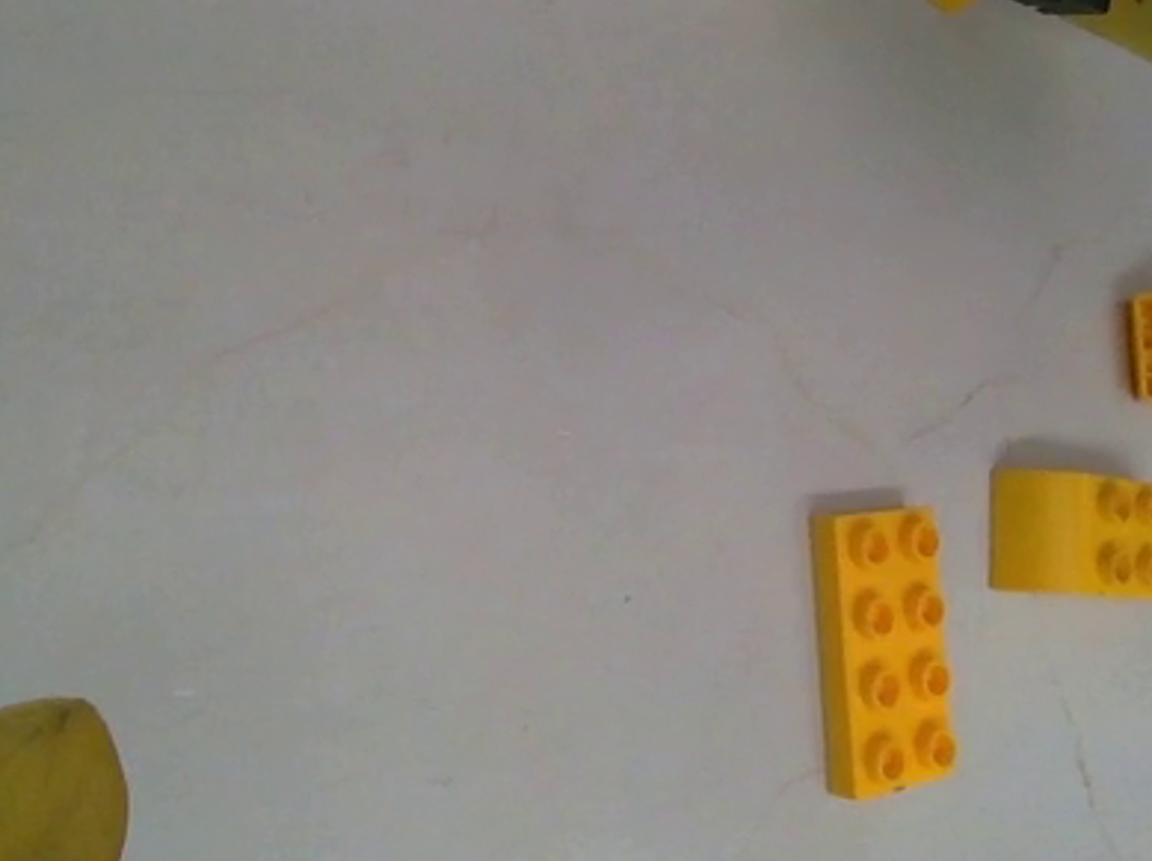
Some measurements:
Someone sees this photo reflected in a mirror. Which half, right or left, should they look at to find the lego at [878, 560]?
Left.
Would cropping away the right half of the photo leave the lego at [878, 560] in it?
No.
